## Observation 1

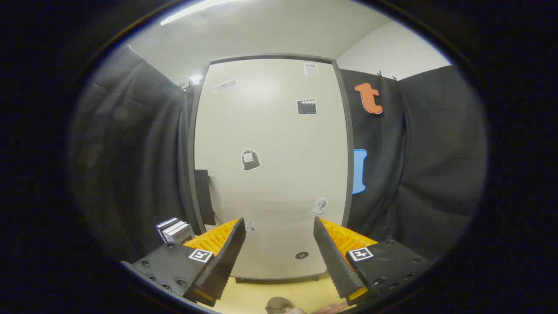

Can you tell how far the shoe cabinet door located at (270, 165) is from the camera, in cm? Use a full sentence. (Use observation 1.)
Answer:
The image puts the shoe cabinet door located at (270, 165) at a depth of 29.4 cm.
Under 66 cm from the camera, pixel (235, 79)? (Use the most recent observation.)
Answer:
yes
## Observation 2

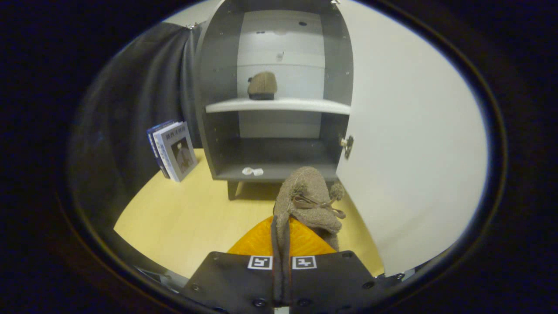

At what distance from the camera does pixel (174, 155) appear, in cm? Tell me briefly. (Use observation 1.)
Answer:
Pixel (174, 155) is at a depth of 85.5 cm.
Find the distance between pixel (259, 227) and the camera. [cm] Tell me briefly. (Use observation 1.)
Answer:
The image puts pixel (259, 227) at a depth of 29.8 cm.
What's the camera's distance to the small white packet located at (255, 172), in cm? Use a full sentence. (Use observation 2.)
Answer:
The small white packet located at (255, 172) lies at roughly 37.1 cm from the camera.
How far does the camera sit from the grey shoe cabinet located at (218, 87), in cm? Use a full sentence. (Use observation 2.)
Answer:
Relative to the camera, the grey shoe cabinet located at (218, 87) sits at a depth of 30.4 cm.
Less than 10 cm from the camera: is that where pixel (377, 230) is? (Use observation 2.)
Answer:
no
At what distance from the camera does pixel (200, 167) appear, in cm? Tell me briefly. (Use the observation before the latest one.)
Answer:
From the lens, pixel (200, 167) is about 28.4 cm away.
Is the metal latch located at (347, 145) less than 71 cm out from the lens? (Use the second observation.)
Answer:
yes
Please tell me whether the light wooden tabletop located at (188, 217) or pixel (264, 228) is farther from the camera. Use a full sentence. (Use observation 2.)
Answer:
Between the light wooden tabletop located at (188, 217) and pixel (264, 228), the greater distance from the camera belongs to the light wooden tabletop located at (188, 217).
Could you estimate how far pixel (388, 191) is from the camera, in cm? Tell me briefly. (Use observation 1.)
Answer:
The distance between the lens and pixel (388, 191) is 72.8 cm.
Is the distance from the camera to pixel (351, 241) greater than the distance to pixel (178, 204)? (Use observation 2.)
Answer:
no
